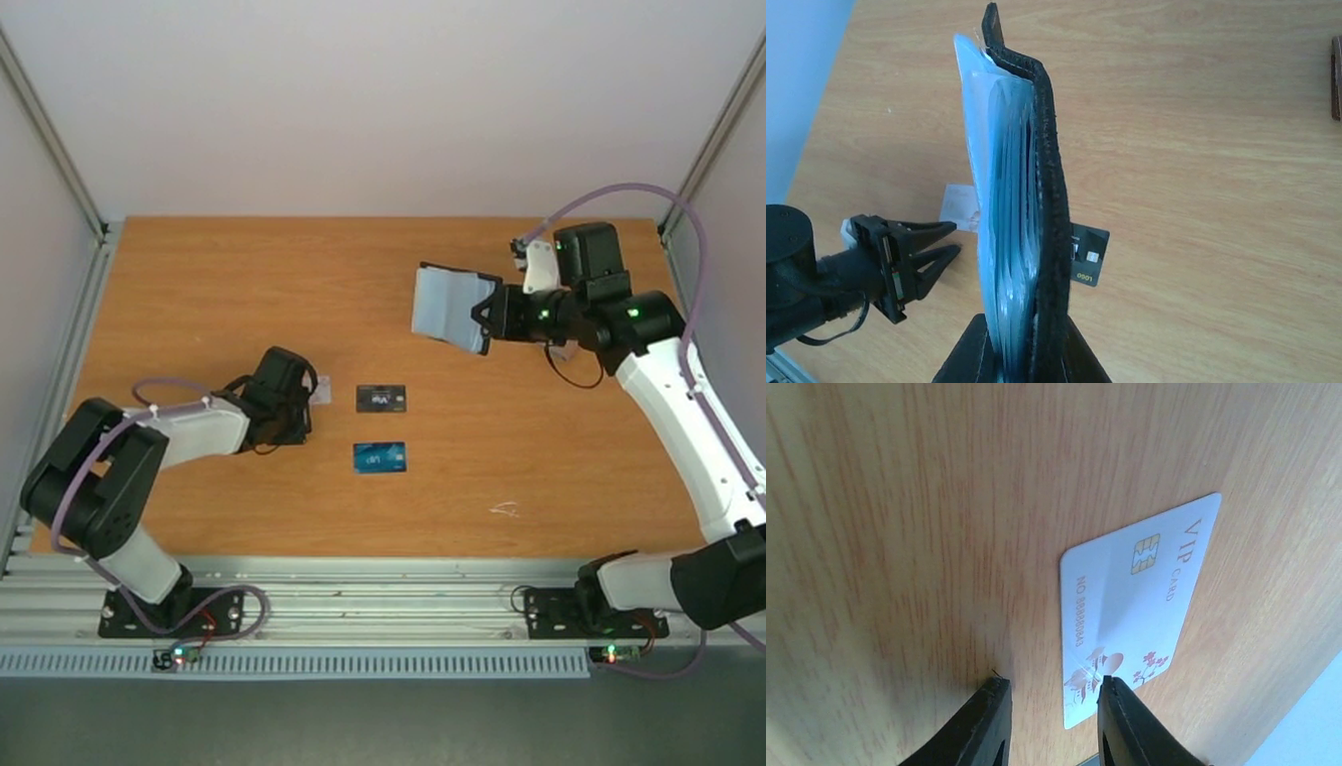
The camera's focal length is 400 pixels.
[request] Report fingertip-to-card holder seen at [1024, 207] range. Reply in plain English.
[reply] About 36 mm.
